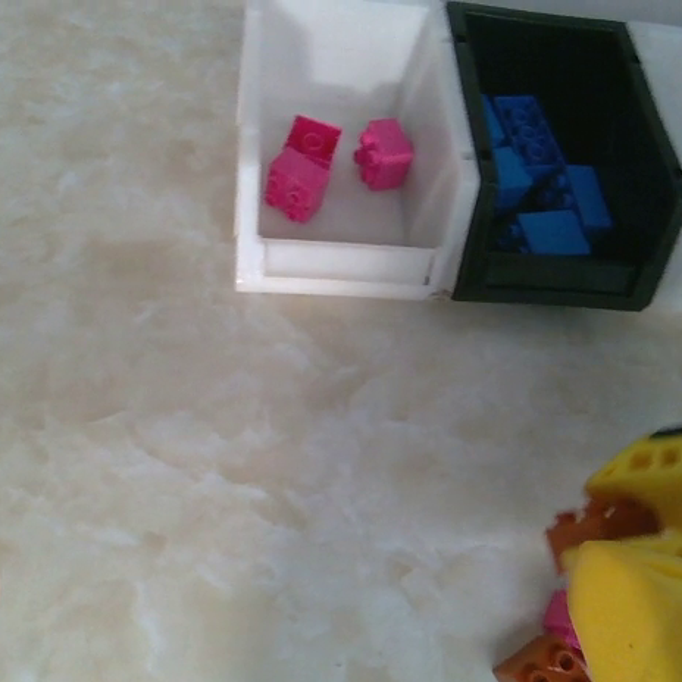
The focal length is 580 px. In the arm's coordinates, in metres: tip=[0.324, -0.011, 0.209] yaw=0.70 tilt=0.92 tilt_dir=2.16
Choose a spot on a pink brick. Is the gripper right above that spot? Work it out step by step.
Pink brick: at (297, 182)
Spot straight below the gripper: (217, 617)
Offset right in the picture: about 0.031 m
Offset up in the picture: about 0.230 m
Picture right, in the arm's axes = (cos(yaw), sin(yaw)) = (cos(0.70), sin(0.70)) = (0.765, 0.644)
Picture up, in the arm's axes = (-sin(yaw), cos(yaw)) = (-0.644, 0.765)
Move = offset right * picture right + offset up * picture up = 0.031 * (0.765, 0.644) + 0.230 * (-0.644, 0.765) = (-0.124, 0.196) m
New position = tip + move = (0.324, -0.011) + (-0.124, 0.196) = (0.200, 0.185) m
Distance to move = sqrt((-0.124)^2 + 0.196^2) = 0.232 m
Lined up (within 0.02 m)? 0.232 >= 0.02, so no
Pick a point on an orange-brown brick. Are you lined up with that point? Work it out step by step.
Orange-brown brick: at (543, 675)
Spot straight below the gripper: (217, 617)
Offset right in the picture: about 0.144 m
Offset up in the picture: about -0.023 m
Picture right, in the arm's axes = (cos(yaw), sin(yaw)) = (cos(0.70), sin(0.70)) = (0.765, 0.644)
Picture up, in the arm's axes = (-sin(yaw), cos(yaw)) = (-0.644, 0.765)
Move = offset right * picture right + offset up * picture up = 0.144 * (0.765, 0.644) + (-0.023) * (-0.644, 0.765) = (0.125, 0.075) m
New position = tip + move = (0.324, -0.011) + (0.125, 0.075) = (0.449, 0.064) m
Distance to move = sqrt(0.125^2 + 0.075^2) = 0.146 m
Lined up (within 0.02 m)? 0.146 >= 0.02, so no
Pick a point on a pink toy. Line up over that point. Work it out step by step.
Pink toy: at (385, 153)
Spot straight below the gripper: (217, 617)
Offset right in the picture: about 0.087 m
Offset up in the picture: about 0.260 m
Picture right, in the arm's axes = (cos(yaw), sin(yaw)) = (cos(0.70), sin(0.70)) = (0.765, 0.644)
Picture up, in the arm's axes = (-sin(yaw), cos(yaw)) = (-0.644, 0.765)
Move = offset right * picture right + offset up * picture up = 0.087 * (0.765, 0.644) + 0.260 * (-0.644, 0.765) = (-0.101, 0.255) m
New position = tip + move = (0.324, -0.011) + (-0.101, 0.255) = (0.223, 0.244) m
Distance to move = sqrt((-0.101)^2 + 0.255^2) = 0.274 m
Lined up before moving (within 0.02 m)? 0.274 >= 0.02, so no
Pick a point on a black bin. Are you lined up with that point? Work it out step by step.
Black bin: at (572, 62)
Spot straight below the gripper: (217, 617)
Offset right in the picture: about 0.211 m
Offset up in the picture: about 0.331 m
Picture right, in the arm's axes = (cos(yaw), sin(yaw)) = (cos(0.70), sin(0.70)) = (0.765, 0.644)
Picture up, in the arm's axes = (-sin(yaw), cos(yaw)) = (-0.644, 0.765)
Move = offset right * picture right + offset up * picture up = 0.211 * (0.765, 0.644) + 0.331 * (-0.644, 0.765) = (-0.052, 0.389) m
New position = tip + move = (0.324, -0.011) + (-0.052, 0.389) = (0.272, 0.378) m
Distance to move = sqrt((-0.052)^2 + 0.389^2) = 0.392 m
Lined up (within 0.02 m)? 0.392 >= 0.02, so no
